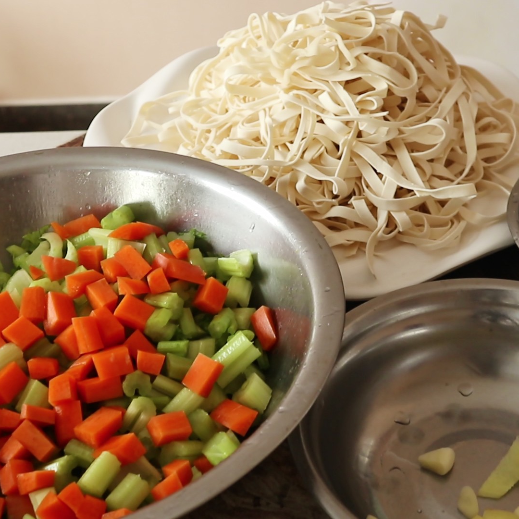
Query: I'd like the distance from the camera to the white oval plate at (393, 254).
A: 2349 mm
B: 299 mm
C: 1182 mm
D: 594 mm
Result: D
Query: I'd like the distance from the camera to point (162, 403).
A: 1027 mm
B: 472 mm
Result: B
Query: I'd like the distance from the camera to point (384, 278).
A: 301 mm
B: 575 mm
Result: B
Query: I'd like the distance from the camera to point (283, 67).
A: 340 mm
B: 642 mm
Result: B
